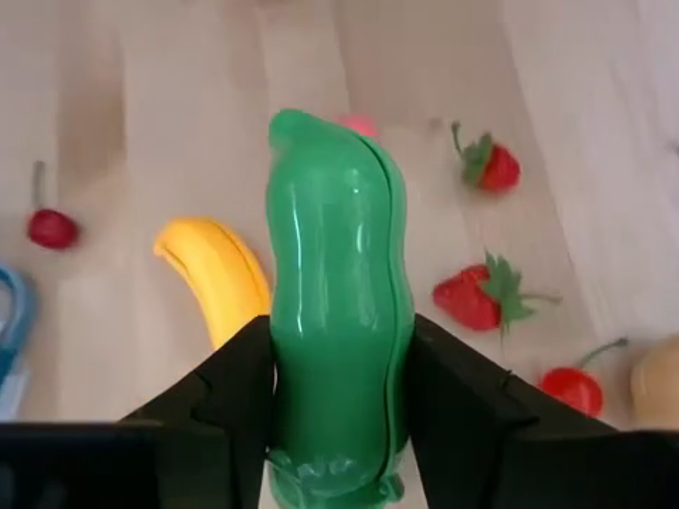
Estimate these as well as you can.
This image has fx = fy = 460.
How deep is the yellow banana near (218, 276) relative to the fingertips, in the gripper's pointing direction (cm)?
11.1

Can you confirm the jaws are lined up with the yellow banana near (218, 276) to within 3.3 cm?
No

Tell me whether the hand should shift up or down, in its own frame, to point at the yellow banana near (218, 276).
down

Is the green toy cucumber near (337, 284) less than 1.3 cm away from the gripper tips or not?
No

